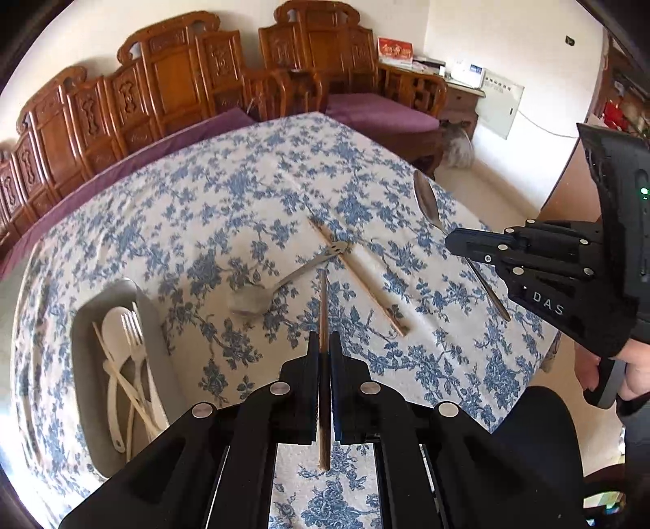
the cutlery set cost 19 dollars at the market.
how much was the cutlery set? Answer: it cost 19 dollars.
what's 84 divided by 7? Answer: it's 12
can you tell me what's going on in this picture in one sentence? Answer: a black gripper is holding a chopstick over a table with a blue and white floral cloth, with spoons, another chopstick and a grey tray of utensils on it, and a second gripper held by a hand on the right.
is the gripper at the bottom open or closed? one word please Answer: closed
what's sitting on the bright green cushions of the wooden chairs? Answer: the cushions are actually purple, not green, and nothing is clearly sitting on them.
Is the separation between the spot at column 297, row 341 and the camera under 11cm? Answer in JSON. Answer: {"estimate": false}
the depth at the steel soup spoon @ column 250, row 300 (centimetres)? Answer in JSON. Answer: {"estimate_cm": 27.6}
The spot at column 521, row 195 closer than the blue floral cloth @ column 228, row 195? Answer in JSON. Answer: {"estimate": false}
